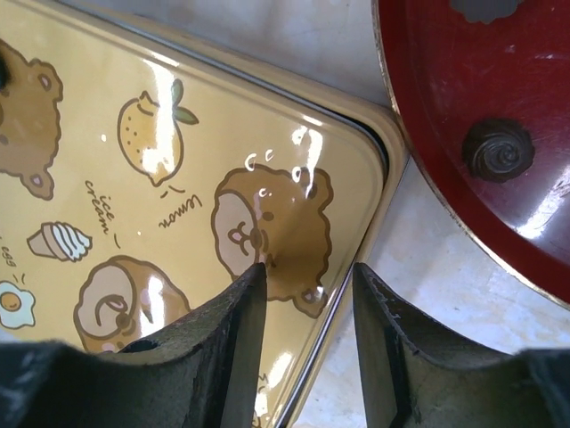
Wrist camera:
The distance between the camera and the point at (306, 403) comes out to 10.3 in.
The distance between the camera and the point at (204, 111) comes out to 5.4 in.
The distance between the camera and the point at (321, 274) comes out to 5.7 in.
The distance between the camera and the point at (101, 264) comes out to 7.1 in.
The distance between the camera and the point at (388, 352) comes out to 2.9 in.
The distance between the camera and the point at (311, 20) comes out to 7.3 in.
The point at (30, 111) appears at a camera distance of 6.5 in.
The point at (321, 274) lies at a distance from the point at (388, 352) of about 2.8 in.
